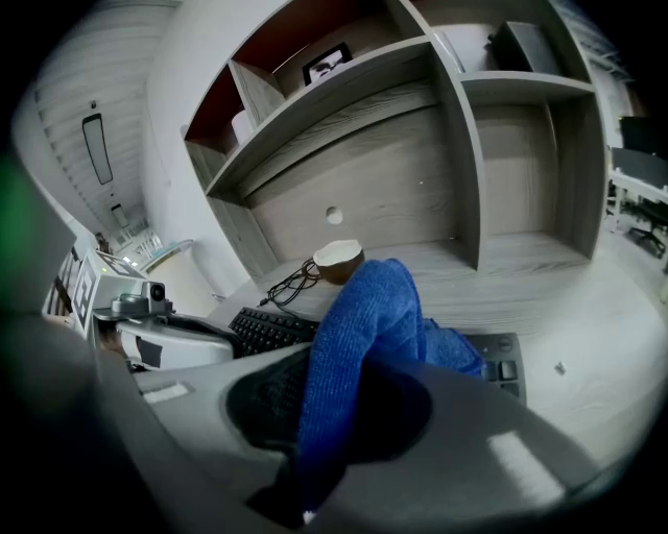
Query: Which is at less depth: the flat black computer keyboard at (266,328) or the bright blue knitted cloth at (364,312)?
(a) the bright blue knitted cloth (b) the flat black computer keyboard
Result: a
Query: Find the distance between the surface at (461,204) and the camera.
(a) 12.5 centimeters (b) 91.4 centimeters (c) 47.1 centimeters (d) 24.2 centimeters
Result: d
Query: the depth at the surface at (228,272)?
(a) 59.9 centimeters (b) 108.7 centimeters (c) 197.4 centimeters
Result: b
Query: Measure how much further back the surface at (300,188) is relative to the surface at (391,290).
(a) 18.2 centimeters (b) 31.7 centimeters
Result: b
Query: how far away is the surface at (473,274) from the camera in this shot
(a) 38.4 centimeters (b) 20.5 centimeters
Result: b
Query: Which is nearer to the camera, would you say: the surface at (233,347) or the surface at (220,260)?
(a) the surface at (233,347) (b) the surface at (220,260)
Result: a
Query: Find the real distance, not the image one, between the bright blue knitted cloth at (364,312) and the flat black computer keyboard at (266,328).
(a) 21.7 centimeters (b) 10.5 centimeters
Result: a
